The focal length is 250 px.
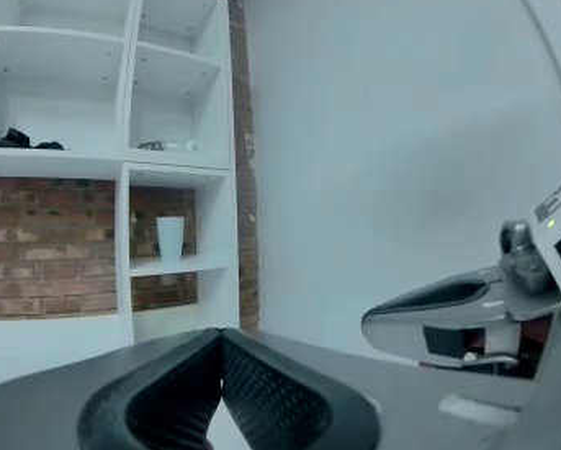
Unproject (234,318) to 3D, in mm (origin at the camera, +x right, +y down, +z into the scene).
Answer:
(-122, 264, 662)

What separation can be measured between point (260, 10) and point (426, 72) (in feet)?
3.072

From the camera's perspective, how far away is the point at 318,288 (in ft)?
2.962

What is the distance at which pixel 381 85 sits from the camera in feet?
2.290

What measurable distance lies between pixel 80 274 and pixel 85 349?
24.9 centimetres

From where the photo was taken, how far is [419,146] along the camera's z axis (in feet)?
2.121

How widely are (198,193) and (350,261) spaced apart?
55.0cm

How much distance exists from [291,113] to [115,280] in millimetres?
922

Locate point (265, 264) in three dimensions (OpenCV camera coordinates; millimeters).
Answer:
(-63, 176, 1096)

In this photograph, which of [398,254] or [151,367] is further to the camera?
[398,254]

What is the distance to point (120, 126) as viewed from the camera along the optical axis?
18.06 inches

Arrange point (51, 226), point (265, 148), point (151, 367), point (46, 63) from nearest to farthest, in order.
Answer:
1. point (151, 367)
2. point (46, 63)
3. point (51, 226)
4. point (265, 148)

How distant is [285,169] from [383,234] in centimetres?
46.2

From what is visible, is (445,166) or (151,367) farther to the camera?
(445,166)

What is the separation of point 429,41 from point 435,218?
0.496m

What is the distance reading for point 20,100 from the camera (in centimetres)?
43.2

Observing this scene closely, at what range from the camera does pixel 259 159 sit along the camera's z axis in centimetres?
110.0

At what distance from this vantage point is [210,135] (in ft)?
2.363

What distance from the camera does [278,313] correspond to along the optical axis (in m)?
1.042

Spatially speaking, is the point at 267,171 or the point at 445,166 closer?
the point at 445,166

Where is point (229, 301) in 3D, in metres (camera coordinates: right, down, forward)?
(-0.135, 0.215, 0.657)

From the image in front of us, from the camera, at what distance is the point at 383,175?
0.727 meters

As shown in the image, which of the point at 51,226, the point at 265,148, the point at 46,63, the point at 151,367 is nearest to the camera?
the point at 151,367
